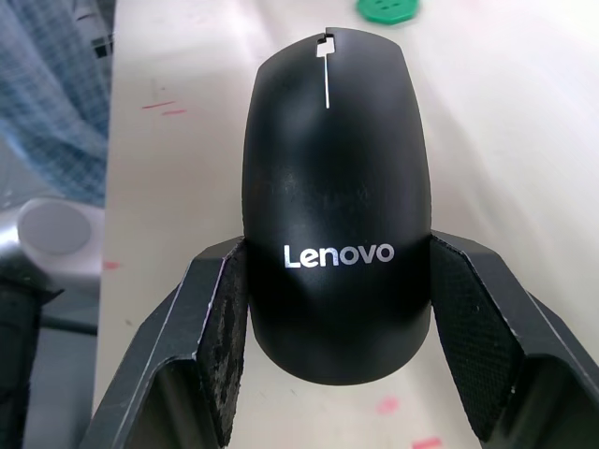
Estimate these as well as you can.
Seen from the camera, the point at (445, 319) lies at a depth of eighty-four millimetres.
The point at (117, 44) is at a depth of two hundred ninety-four millimetres.
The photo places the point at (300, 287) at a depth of eighty-five millimetres.
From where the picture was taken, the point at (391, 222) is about eighty-six millimetres away.
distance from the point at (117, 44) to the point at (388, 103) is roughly two hundred eighty-three millimetres
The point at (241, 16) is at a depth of two hundred ninety-eight millimetres.
